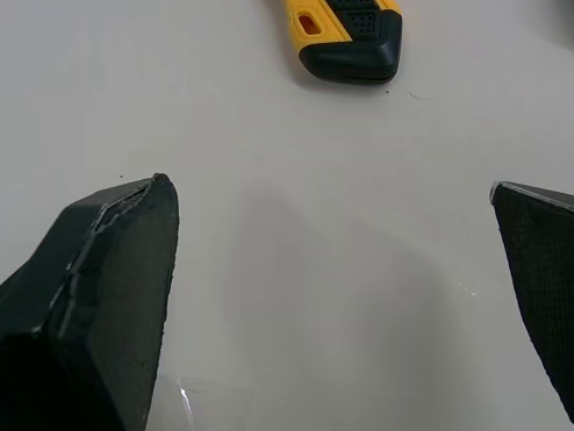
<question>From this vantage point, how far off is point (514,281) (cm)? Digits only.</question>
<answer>8.8</answer>
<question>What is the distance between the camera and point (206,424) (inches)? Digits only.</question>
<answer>4.8</answer>
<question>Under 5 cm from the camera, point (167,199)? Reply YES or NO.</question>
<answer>NO</answer>
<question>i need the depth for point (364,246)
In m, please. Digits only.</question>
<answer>0.134</answer>
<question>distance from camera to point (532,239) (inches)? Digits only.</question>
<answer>3.2</answer>
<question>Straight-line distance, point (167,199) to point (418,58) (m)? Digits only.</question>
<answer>0.115</answer>
